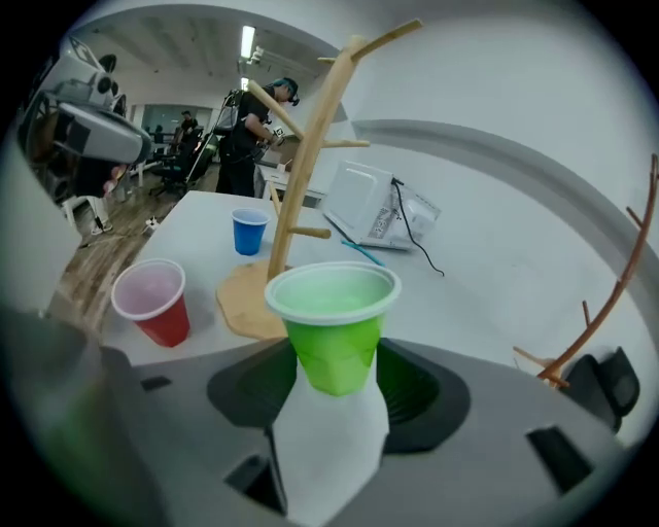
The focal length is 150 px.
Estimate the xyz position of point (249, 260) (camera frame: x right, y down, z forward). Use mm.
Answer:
(-164, 2, 276)

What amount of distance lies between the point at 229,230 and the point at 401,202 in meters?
0.465

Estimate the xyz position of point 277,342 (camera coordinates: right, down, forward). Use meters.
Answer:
(-0.041, 0.059, 0.099)

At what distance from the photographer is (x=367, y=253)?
1.653ft

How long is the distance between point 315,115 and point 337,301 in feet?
0.539

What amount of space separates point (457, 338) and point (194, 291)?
0.560 m

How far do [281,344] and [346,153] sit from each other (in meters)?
1.662

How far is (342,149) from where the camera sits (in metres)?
1.308

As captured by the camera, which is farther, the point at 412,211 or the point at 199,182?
the point at 199,182

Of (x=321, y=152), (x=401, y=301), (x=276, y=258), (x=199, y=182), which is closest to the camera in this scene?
(x=276, y=258)

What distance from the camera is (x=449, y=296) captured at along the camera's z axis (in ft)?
1.631

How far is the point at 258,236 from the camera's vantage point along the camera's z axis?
0.271 m

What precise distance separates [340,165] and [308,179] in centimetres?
52.7

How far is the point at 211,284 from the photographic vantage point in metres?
0.199

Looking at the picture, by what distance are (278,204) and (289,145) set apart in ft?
11.741

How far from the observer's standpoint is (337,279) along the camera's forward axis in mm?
119

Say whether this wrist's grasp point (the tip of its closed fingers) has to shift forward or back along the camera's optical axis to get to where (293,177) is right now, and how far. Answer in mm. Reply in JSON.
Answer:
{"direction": "forward", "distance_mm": 32}

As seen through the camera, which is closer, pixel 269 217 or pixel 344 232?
pixel 269 217

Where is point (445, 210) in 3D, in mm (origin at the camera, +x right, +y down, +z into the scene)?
(625, -280, 751)

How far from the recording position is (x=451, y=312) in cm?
41.0

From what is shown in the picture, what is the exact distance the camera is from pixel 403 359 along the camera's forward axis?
7.6cm

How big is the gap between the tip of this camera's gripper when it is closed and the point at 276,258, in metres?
0.117

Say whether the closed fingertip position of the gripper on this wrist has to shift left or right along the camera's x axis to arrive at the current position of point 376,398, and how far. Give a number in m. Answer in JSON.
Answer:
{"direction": "right", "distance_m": 0.059}

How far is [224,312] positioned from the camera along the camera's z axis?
16.6 cm

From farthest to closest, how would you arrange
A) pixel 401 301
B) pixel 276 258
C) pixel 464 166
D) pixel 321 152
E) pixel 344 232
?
pixel 321 152 → pixel 464 166 → pixel 344 232 → pixel 401 301 → pixel 276 258

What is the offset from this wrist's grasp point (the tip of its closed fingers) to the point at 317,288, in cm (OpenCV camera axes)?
(-0.6, -3.1, 1.2)

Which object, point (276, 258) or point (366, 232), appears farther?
point (366, 232)
